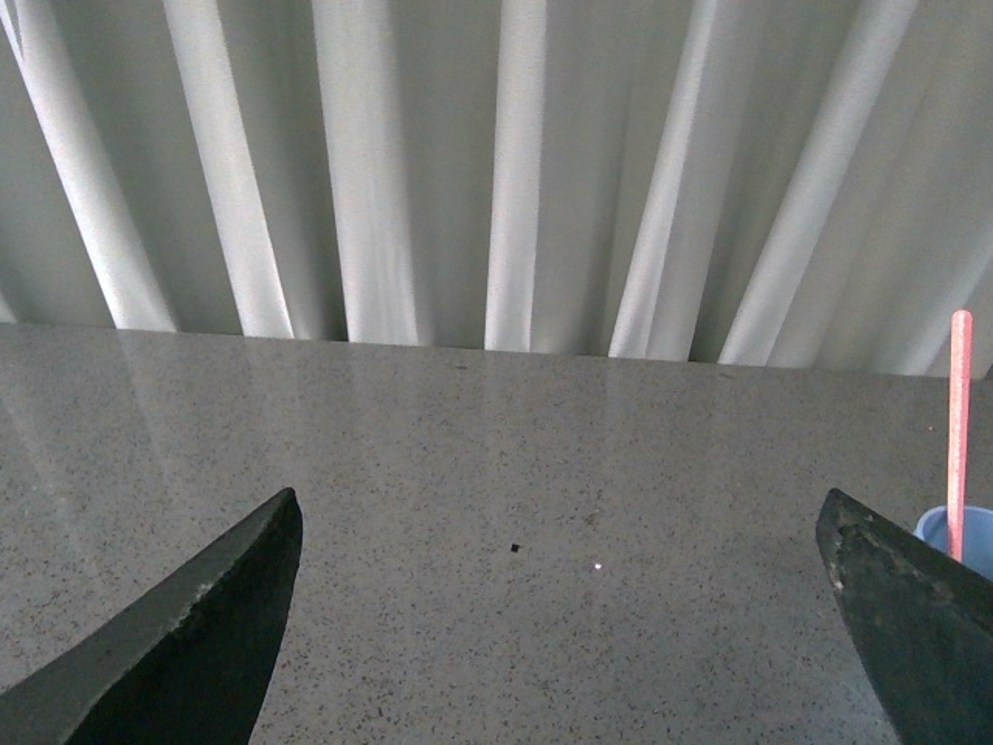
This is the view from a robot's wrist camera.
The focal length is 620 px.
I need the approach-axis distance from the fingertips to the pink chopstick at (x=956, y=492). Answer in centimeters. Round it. 16 centimeters.
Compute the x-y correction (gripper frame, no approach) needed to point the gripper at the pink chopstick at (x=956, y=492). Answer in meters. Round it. 0.22 meters right, then 0.13 meters down.
